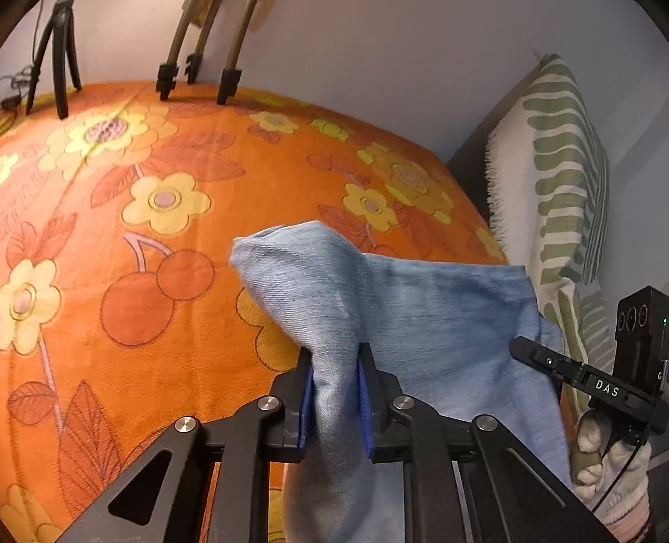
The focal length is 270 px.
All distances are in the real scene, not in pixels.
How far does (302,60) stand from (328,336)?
424 mm

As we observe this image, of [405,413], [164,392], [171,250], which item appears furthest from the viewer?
[171,250]

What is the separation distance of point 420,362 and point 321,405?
8.1 centimetres

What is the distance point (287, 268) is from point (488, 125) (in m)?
0.596

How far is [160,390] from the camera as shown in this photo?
0.105 meters

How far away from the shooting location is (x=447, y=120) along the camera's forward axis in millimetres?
474

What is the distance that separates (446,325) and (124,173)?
273mm

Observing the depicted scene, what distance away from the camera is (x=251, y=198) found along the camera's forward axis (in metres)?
0.210

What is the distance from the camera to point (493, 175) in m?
0.439

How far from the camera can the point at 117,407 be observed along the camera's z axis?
88 millimetres

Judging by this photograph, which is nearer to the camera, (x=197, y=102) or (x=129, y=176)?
(x=129, y=176)

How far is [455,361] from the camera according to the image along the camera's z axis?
0.159 metres

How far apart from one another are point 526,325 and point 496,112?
1.667 ft

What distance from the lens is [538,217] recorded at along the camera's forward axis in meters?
0.399

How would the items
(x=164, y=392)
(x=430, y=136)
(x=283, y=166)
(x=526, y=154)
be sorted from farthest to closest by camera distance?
(x=430, y=136) → (x=526, y=154) → (x=283, y=166) → (x=164, y=392)

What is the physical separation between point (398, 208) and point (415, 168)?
0.160 meters

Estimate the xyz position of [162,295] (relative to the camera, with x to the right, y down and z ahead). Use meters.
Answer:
(-0.098, 0.013, 0.134)

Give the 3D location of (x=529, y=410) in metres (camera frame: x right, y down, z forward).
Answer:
(0.153, 0.107, 0.152)

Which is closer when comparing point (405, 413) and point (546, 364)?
point (405, 413)

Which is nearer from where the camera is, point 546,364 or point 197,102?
point 546,364

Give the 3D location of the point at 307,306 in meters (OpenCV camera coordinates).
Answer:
(-0.011, 0.014, 0.111)

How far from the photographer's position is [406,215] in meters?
0.304

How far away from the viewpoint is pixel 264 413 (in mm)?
70
